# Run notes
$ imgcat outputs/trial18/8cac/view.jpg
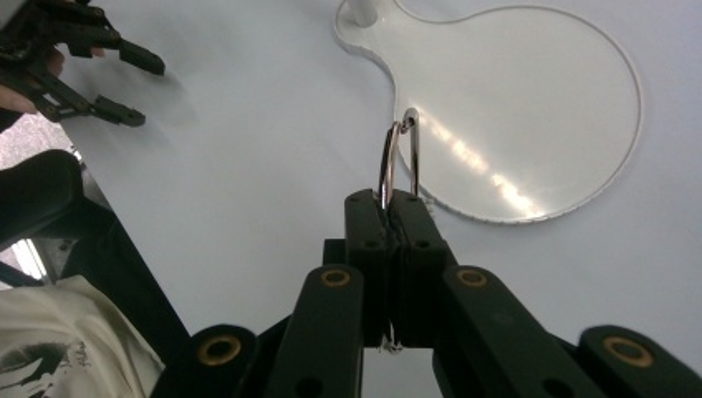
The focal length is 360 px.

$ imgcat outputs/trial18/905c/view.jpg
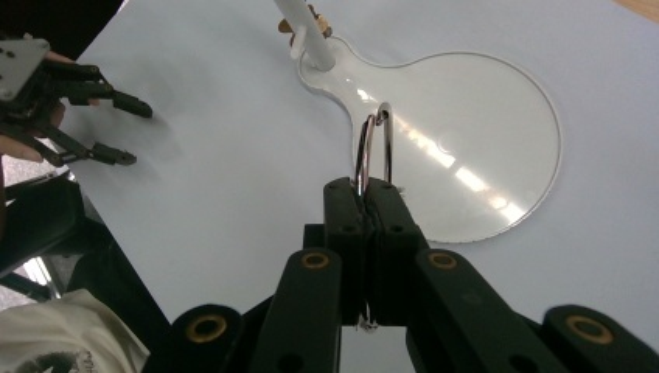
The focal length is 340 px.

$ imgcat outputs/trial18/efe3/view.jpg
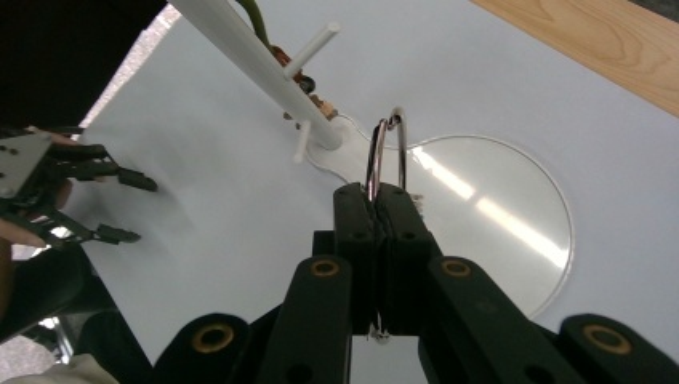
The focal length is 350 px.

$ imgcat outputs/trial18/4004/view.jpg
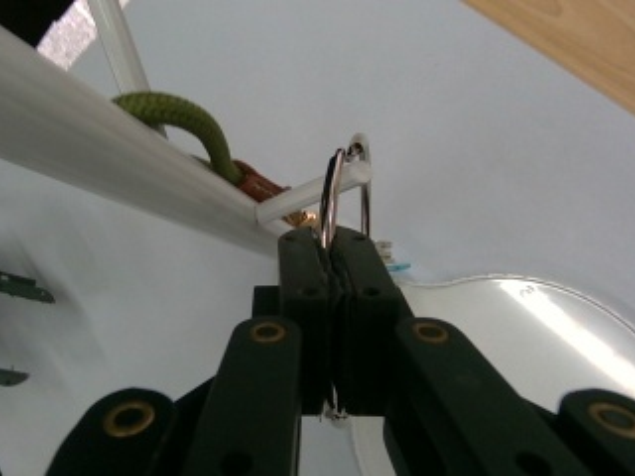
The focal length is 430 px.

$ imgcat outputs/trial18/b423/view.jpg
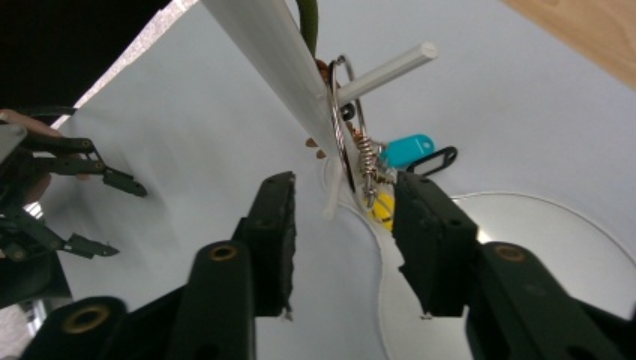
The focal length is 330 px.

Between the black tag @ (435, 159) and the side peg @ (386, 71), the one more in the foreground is the side peg.
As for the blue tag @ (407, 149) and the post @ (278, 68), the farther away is the blue tag.
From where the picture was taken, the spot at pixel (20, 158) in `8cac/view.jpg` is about 1375 millimeters away.
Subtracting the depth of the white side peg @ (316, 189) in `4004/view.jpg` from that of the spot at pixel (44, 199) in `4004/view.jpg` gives 245 millimeters.
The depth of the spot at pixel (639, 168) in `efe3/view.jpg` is 269 millimeters.
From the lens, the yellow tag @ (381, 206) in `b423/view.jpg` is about 248 millimeters away.
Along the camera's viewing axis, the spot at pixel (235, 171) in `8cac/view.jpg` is 338 millimeters out.
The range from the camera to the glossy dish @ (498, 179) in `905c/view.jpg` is 274 millimeters.
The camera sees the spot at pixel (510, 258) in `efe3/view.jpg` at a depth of 275 millimeters.
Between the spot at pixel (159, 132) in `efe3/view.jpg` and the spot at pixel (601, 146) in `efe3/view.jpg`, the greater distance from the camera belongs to the spot at pixel (159, 132) in `efe3/view.jpg`.
